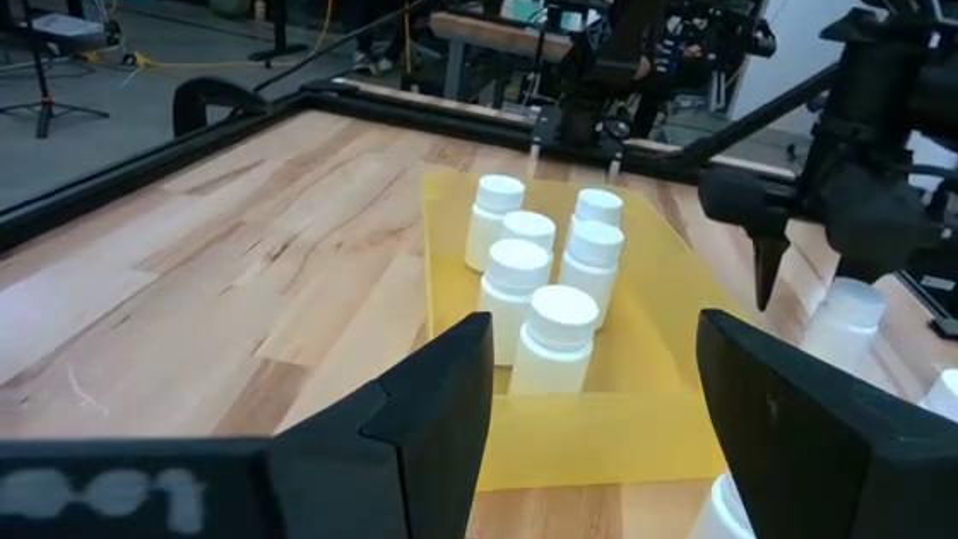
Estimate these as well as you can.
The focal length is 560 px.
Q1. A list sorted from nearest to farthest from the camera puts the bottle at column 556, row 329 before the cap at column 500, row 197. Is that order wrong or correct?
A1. correct

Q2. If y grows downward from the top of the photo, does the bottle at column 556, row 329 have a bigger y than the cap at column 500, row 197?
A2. yes

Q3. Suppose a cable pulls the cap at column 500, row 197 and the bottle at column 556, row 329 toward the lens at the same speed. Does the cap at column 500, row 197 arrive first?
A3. no

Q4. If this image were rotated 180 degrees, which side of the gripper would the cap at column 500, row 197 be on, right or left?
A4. right

